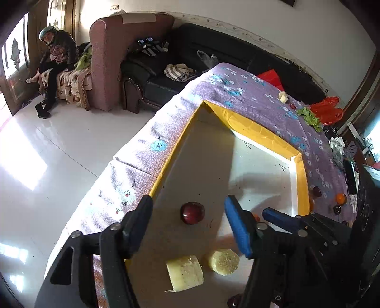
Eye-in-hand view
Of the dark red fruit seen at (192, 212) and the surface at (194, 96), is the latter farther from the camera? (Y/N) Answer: Y
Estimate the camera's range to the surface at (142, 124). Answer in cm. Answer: 122.0 centimetres
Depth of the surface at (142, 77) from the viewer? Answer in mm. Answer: 970 millimetres
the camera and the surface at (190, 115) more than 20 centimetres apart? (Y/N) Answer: Y
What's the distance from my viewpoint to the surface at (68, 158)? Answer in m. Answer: 0.894 metres
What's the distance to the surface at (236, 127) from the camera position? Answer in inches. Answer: 9.9 inches
